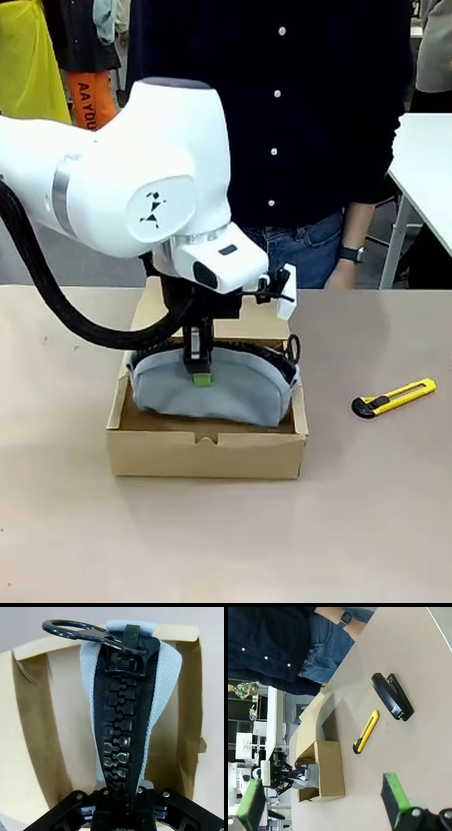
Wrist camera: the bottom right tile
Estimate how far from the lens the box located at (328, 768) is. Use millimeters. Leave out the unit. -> 689
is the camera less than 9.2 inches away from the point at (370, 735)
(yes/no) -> No
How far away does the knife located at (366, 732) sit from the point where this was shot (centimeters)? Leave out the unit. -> 58.0
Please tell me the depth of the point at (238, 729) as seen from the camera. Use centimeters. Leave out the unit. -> 626.7
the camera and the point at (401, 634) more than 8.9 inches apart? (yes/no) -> Yes
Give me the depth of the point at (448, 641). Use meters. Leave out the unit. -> 0.366
